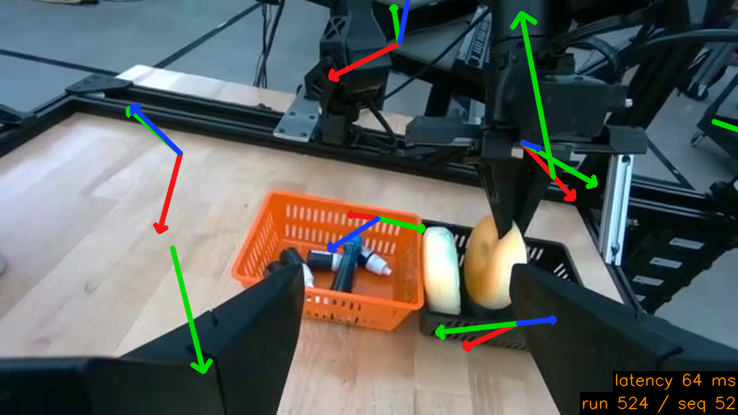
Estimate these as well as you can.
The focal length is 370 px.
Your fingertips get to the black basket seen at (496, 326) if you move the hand 93 mm right, 141 mm down and 162 mm forward.
